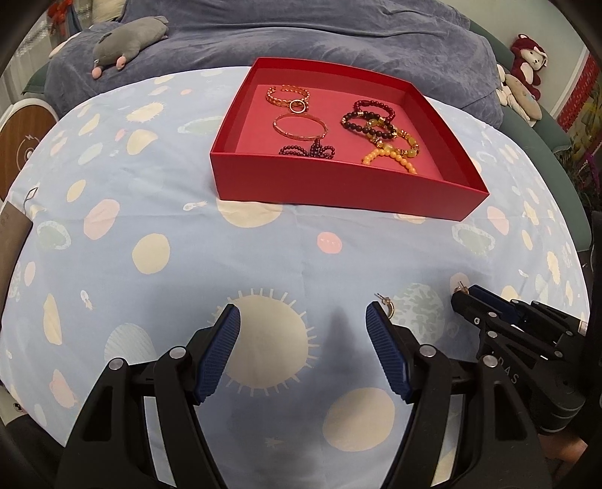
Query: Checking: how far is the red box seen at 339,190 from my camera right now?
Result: 168 mm
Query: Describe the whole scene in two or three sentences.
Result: A table with a light blue patterned cover holds an open red box with several bracelets inside, and a small gold-coloured ring-shaped piece of jewellery lies on the cover nearby. Black grippers with dark blue pads reach in from the bottom and right of the view. Behind the table is seating draped in grey-blue fabric, with plush toys on and around it.
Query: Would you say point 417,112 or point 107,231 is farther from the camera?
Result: point 417,112
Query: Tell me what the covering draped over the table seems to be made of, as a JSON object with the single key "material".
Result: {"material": "fabric"}
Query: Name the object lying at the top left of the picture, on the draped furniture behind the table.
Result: A grey plush toy
